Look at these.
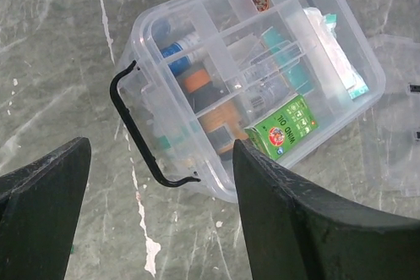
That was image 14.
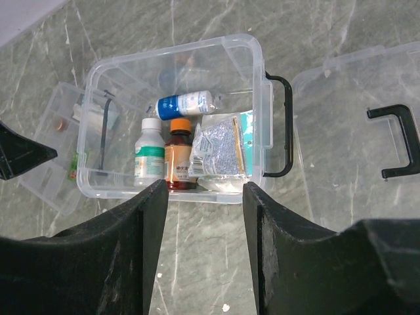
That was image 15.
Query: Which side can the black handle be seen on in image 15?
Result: right
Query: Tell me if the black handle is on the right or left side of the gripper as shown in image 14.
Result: left
